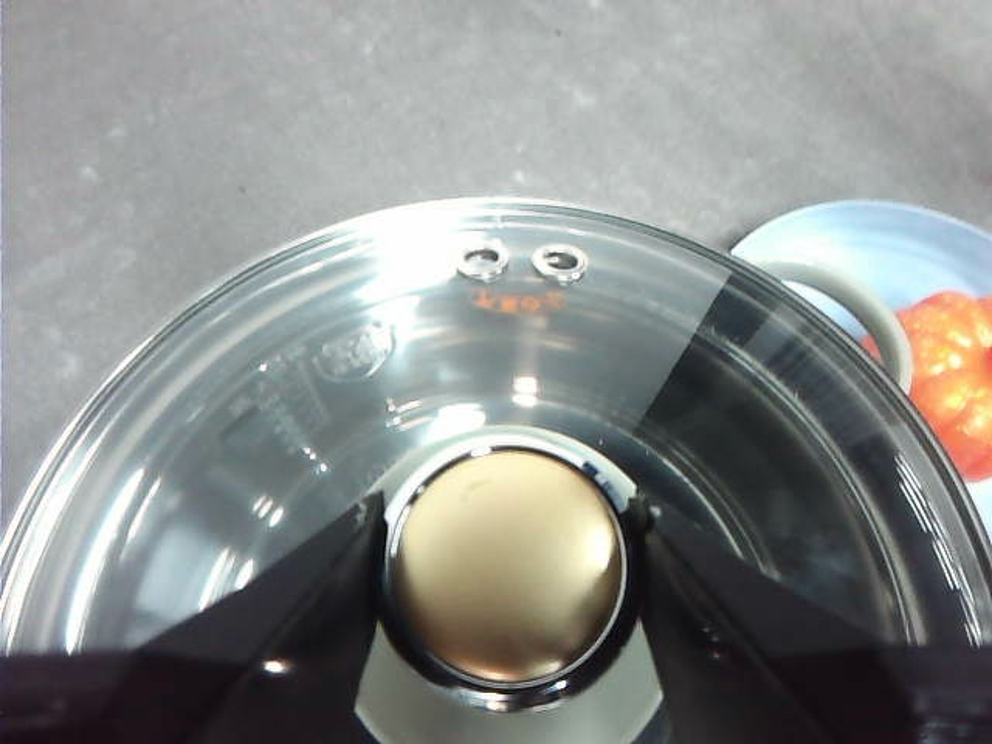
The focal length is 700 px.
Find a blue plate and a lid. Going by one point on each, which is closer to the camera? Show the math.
Blue plate: at (910, 251), depth ≈ 38.2 cm
Lid: at (422, 326), depth ≈ 22.7 cm
Comparison: 22.7 < 38.2
Closer: lid
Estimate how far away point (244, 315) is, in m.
0.207
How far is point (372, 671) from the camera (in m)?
0.127
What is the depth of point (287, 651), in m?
0.090
